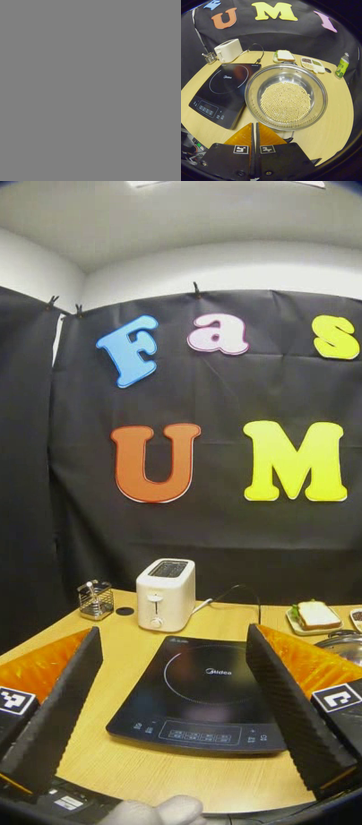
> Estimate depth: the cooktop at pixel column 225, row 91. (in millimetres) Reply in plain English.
275 millimetres or so.
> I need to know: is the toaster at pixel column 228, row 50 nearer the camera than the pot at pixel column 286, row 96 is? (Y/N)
N
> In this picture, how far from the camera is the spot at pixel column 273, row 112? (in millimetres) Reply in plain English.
Close to 269 millimetres.
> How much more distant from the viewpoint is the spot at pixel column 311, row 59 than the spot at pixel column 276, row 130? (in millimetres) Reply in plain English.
281 millimetres, approximately.
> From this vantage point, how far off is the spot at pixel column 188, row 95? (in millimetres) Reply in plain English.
It's about 297 millimetres away.
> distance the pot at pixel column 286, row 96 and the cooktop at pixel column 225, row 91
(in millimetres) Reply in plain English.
That's roughly 241 millimetres.
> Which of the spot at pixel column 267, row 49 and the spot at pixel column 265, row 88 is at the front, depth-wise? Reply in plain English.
I'd say the spot at pixel column 265, row 88.
